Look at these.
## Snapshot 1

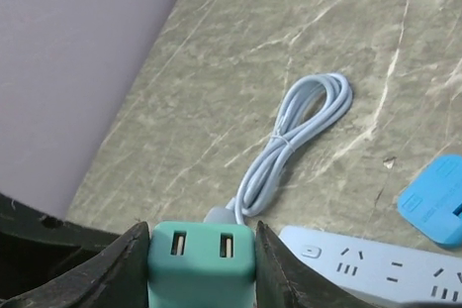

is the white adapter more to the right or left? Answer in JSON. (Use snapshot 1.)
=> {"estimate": "right"}
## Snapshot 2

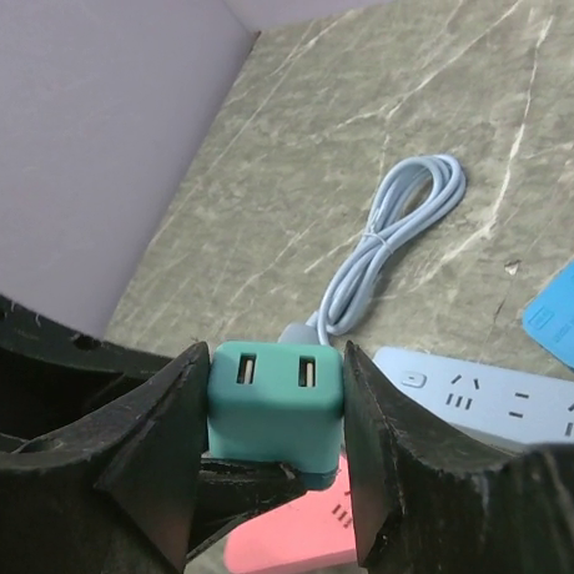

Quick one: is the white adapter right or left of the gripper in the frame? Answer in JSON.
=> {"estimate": "right"}
